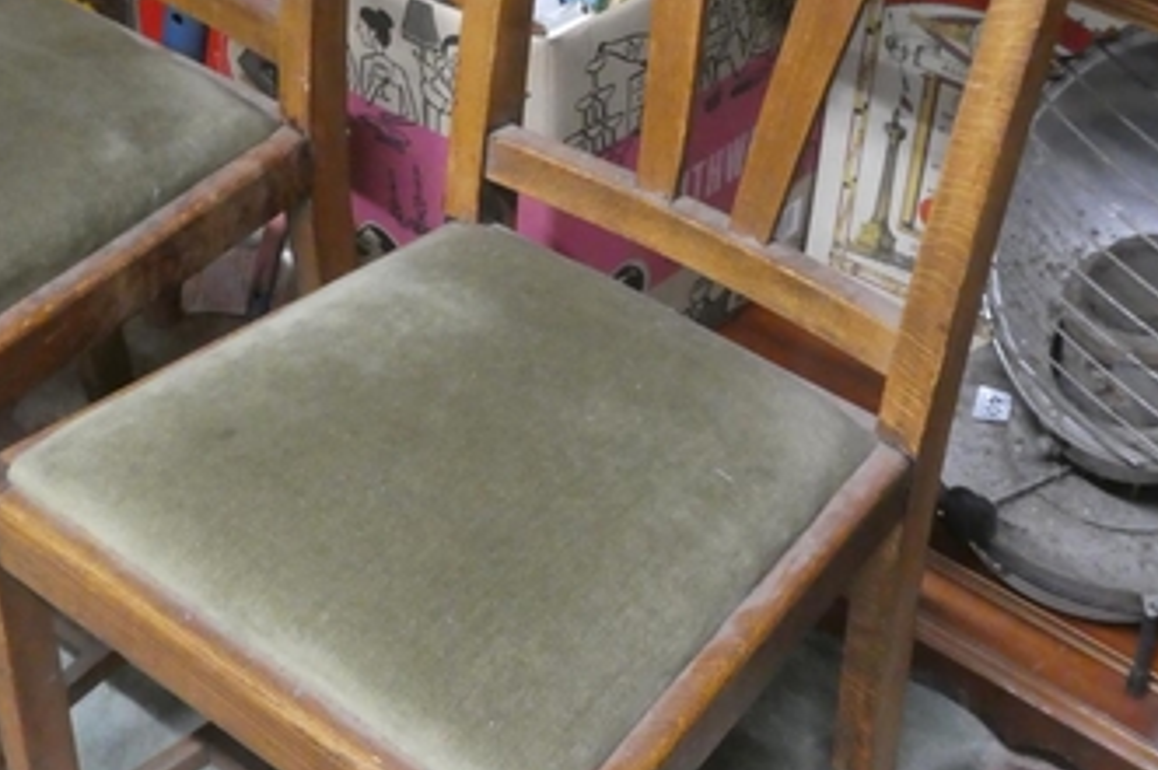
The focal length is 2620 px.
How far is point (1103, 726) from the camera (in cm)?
171.6
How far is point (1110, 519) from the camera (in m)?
1.786
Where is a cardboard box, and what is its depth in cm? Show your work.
Location: (561, 57)
Opposite edges: (351, 19), (816, 134)
Span in the image = sqrt((816 - 351)^2 + (134 - 19)^2) = 479 px
Real span ≈ 34.3 cm
Depth = focal length * real span / span in the image = 2620 * 34.3 / 479 = 187.6 cm
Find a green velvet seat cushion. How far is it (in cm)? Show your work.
Location: (460, 498)
Opposite edges: (12, 477), (816, 512)
Span in the image = sqrt((816 - 12)^2 + (512 - 477)^2) = 805 px
Real span ≈ 42.6 cm
Depth = focal length * real span / span in the image = 2620 * 42.6 / 805 = 138.6 cm
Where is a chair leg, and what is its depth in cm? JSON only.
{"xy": [40, 754], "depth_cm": 151.9}
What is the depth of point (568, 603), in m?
1.334
